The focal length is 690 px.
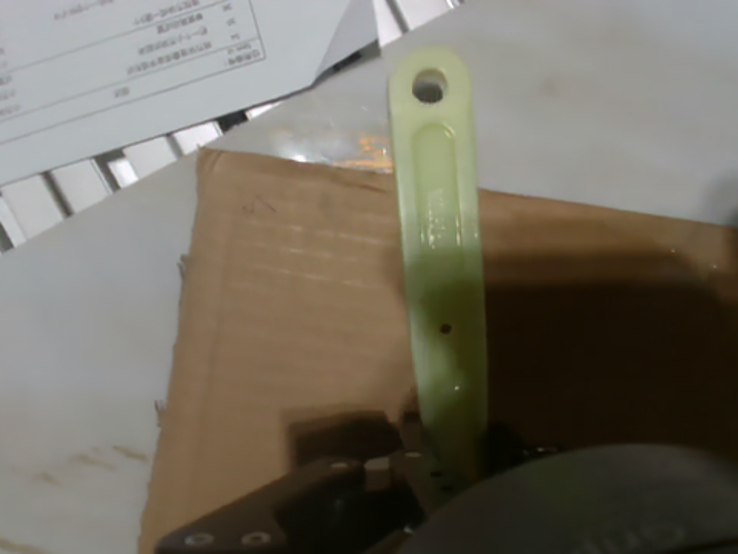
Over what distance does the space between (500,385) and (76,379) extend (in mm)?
151

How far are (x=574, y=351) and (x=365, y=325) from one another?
7.2 centimetres

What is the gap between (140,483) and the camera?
249mm

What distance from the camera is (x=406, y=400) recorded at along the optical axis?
0.798ft

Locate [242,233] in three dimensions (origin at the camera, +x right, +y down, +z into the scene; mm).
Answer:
(-44, -15, 240)

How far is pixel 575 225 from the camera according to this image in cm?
24.1

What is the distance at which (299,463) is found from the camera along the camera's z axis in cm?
24.4

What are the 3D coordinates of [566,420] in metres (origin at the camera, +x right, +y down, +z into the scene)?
(0.068, 0.050, 0.244)

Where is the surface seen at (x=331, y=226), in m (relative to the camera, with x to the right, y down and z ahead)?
(-0.013, -0.017, 0.240)

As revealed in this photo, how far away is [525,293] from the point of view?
0.793ft

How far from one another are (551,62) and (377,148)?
66mm

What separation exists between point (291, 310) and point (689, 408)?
0.463ft

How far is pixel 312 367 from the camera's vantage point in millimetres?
243

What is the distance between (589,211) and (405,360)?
0.081 m

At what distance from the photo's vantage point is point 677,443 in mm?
246

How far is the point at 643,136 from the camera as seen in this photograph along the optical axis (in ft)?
0.805

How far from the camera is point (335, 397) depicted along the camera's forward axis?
243 mm
